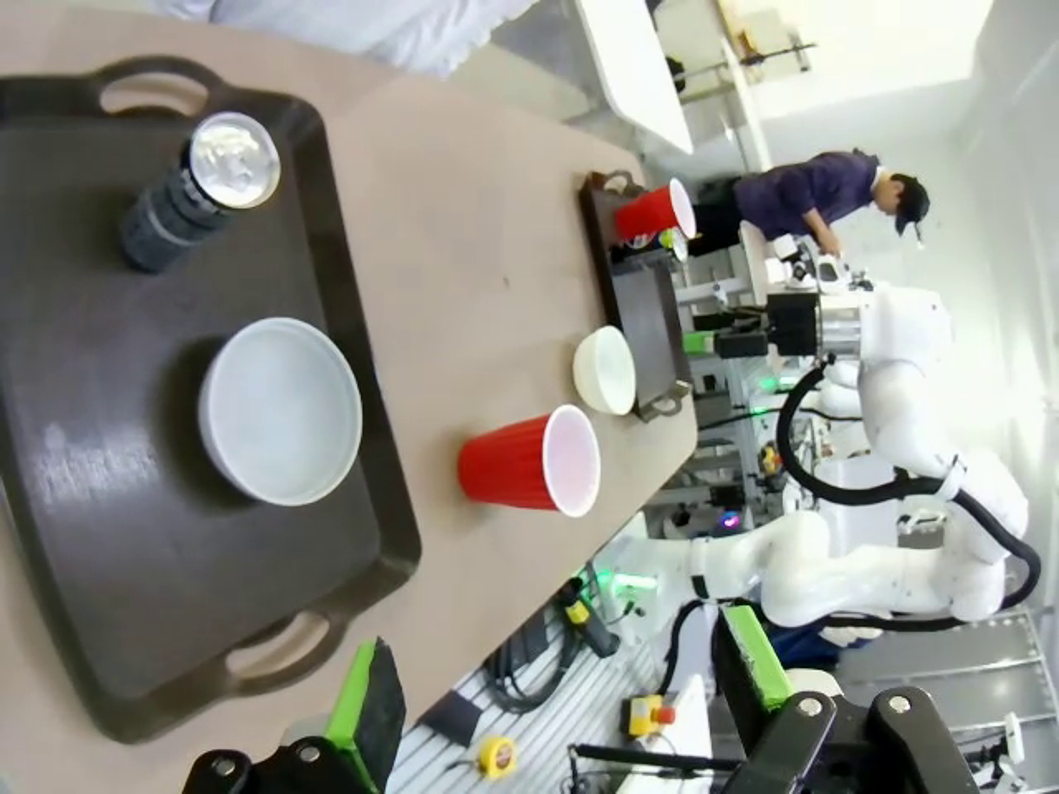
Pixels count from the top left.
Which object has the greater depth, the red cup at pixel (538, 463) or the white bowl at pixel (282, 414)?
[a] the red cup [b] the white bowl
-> [a] the red cup
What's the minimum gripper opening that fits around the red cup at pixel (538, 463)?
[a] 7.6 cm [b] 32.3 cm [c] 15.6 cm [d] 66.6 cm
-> [a] 7.6 cm
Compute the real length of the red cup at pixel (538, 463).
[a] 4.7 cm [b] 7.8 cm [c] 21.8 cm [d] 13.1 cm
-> [d] 13.1 cm
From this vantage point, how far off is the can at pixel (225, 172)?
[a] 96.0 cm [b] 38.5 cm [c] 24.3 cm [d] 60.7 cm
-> [c] 24.3 cm
